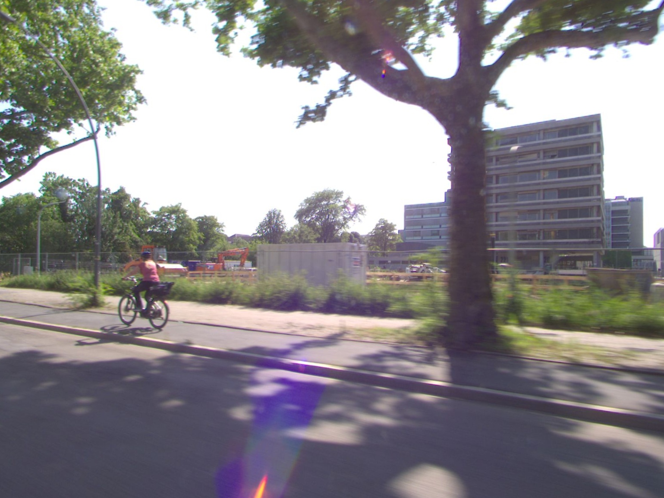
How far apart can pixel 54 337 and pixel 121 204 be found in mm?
50530

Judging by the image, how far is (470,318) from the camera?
759 centimetres

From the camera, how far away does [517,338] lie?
760cm

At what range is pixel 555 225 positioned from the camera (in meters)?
78.4

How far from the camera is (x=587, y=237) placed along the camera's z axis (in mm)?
76833

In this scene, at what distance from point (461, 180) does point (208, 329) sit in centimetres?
617

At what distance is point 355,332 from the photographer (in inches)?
351

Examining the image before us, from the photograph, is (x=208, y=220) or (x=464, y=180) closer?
(x=464, y=180)

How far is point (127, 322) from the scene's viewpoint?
1037 centimetres

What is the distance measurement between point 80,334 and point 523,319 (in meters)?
10.4

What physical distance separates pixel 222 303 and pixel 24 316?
5.67 metres

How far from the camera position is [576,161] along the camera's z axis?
3081 inches

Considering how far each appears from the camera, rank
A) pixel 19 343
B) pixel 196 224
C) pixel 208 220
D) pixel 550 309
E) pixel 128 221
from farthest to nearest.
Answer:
pixel 208 220, pixel 196 224, pixel 128 221, pixel 550 309, pixel 19 343

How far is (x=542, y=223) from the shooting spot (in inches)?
3154

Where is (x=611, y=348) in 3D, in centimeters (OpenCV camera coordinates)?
(487, 168, 746)

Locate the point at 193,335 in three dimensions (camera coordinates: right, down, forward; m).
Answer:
(-2.88, 1.73, 8.76)

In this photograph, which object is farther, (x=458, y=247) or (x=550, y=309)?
(x=550, y=309)

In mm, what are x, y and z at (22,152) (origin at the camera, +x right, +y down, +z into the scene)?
(-16722, -5013, 22668)

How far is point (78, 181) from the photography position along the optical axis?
53.5 metres

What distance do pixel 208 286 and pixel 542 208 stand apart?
256 feet

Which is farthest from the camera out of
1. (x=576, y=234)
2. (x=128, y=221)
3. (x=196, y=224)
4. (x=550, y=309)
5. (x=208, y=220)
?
(x=576, y=234)

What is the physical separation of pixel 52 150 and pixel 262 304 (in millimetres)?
16562

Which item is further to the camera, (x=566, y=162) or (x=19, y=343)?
(x=566, y=162)
